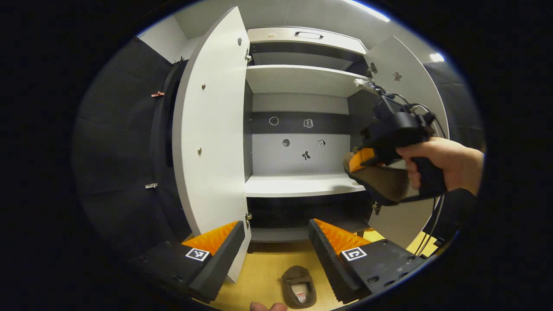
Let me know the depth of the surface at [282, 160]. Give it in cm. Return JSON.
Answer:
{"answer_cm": 65.9}
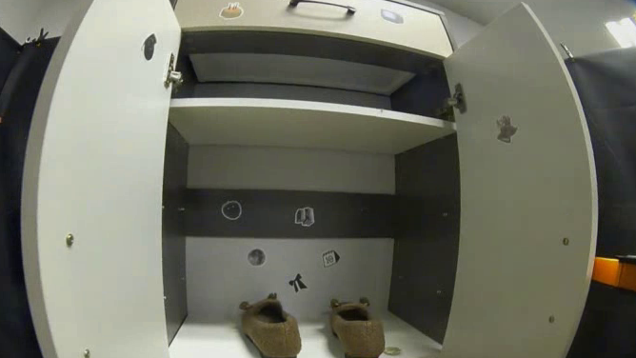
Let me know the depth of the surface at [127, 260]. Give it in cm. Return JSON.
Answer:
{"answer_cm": 24.1}
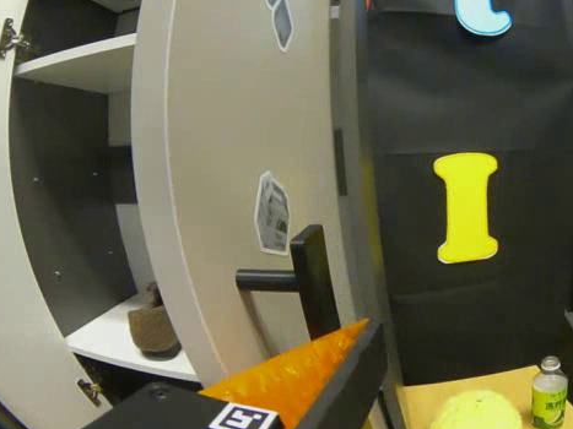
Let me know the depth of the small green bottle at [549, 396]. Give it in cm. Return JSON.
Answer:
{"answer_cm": 50.3}
